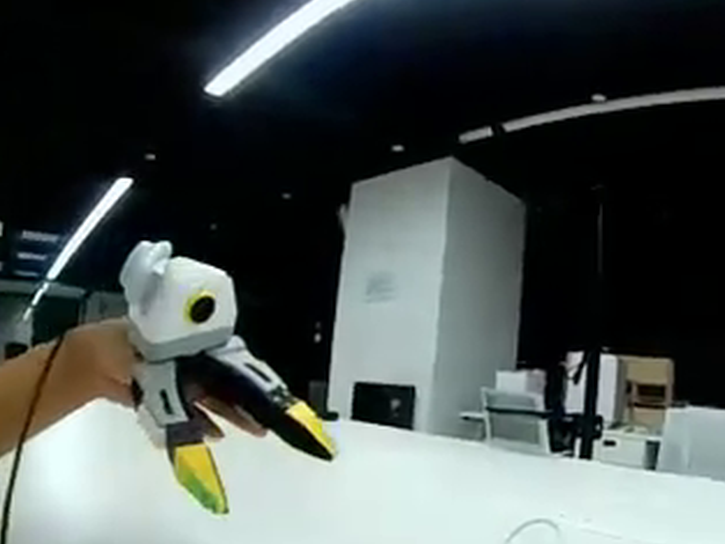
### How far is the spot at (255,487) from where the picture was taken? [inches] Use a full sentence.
Measured from the camera, the spot at (255,487) is 23.5 in away.

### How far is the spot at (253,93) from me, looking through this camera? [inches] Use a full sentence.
The distance from the camera to the spot at (253,93) is 122.5 in.

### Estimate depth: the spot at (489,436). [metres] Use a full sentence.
In camera coordinates, the spot at (489,436) has a depth of 2.637 m.

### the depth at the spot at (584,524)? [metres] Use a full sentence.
The spot at (584,524) has a depth from the camera of 0.496 m.

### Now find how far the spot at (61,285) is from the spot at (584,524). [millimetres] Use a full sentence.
Measured in 3D, the distance from the spot at (584,524) to the spot at (61,285) is 6197 mm.

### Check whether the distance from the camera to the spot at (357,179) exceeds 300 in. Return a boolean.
false

